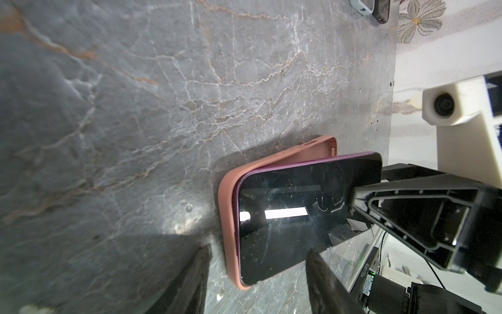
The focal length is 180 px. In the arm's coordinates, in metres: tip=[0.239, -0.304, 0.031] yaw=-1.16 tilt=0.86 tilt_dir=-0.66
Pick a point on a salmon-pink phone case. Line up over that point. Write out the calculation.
Salmon-pink phone case: pixel (293, 153)
Spot straight below the gripper: (241, 247)
Gap right in the picture ≈ 0.056 m
Gap up in the picture ≈ 0.048 m
Picture right, in the arm's axes = (cos(yaw), sin(yaw)) = (cos(-1.16), sin(-1.16)) = (0.399, -0.917)
Picture up, in the arm's axes = (-sin(yaw), cos(yaw)) = (0.917, 0.399)
Move = gap right × picture right + gap up × picture up = 0.056 × (0.399, -0.917) + 0.048 × (0.917, 0.399) = (0.066, -0.032) m
Goal = tip + move = (0.239, -0.304) + (0.066, -0.032) = (0.305, -0.336) m
Length of the move = √(0.066² + (-0.032)²) = 0.073 m
Lined up before the move (within 0.02 m)? 0.073 ≥ 0.02, so no
